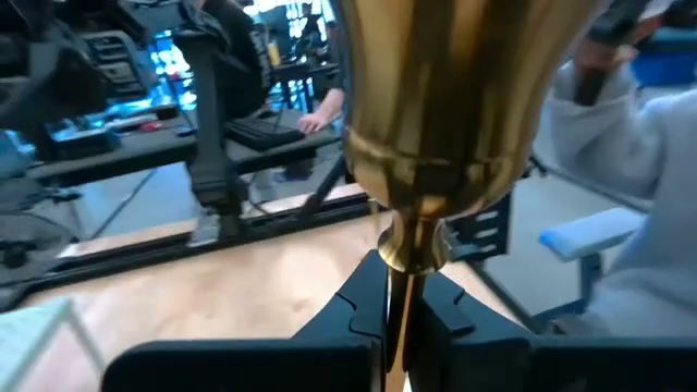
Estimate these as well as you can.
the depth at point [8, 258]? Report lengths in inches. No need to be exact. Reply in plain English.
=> In camera coordinates, point [8, 258] has a depth of 76 in.
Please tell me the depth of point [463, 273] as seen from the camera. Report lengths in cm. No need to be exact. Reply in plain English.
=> The camera is separated from point [463, 273] by 52 cm.
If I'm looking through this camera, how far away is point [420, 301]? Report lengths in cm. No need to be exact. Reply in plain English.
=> Point [420, 301] sits 7 cm from the camera.
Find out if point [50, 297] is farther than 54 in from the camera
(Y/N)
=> N
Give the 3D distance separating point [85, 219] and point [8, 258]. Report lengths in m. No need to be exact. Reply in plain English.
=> The distance separating point [85, 219] and point [8, 258] is roughly 1.30 m.
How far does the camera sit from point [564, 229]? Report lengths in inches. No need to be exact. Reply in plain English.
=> Point [564, 229] has a depth from the camera of 33 in.
